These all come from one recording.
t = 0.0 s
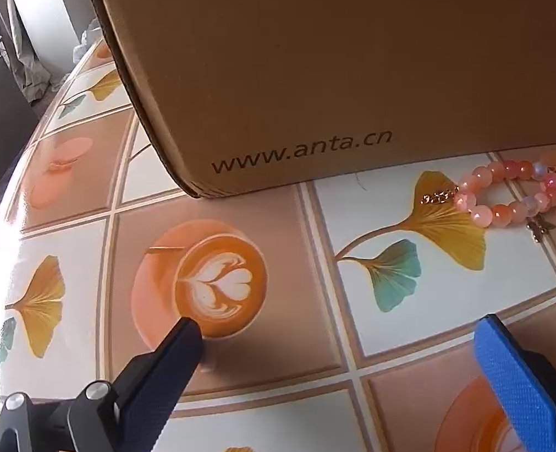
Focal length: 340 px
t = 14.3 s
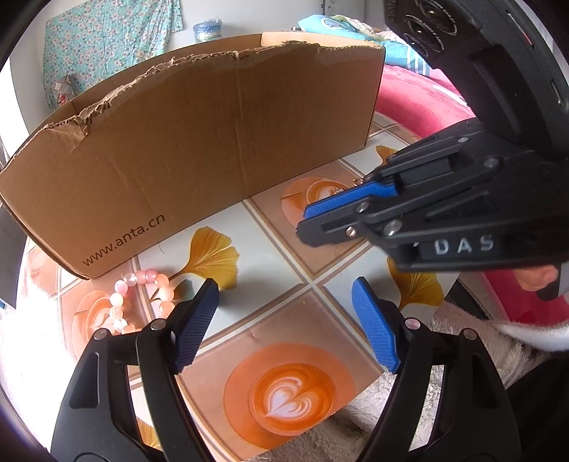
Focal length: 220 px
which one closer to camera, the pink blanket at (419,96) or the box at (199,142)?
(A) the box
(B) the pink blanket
A
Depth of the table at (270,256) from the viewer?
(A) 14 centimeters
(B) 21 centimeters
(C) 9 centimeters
A
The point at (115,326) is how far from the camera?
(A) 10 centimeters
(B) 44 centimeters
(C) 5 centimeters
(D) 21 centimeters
A
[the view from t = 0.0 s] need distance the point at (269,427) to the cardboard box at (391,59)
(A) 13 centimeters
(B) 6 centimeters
A
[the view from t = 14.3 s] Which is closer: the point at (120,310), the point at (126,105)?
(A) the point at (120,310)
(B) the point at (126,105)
B
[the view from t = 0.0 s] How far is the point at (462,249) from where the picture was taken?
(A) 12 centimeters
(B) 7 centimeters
A
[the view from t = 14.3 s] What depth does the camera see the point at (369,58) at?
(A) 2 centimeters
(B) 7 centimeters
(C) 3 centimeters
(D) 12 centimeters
D
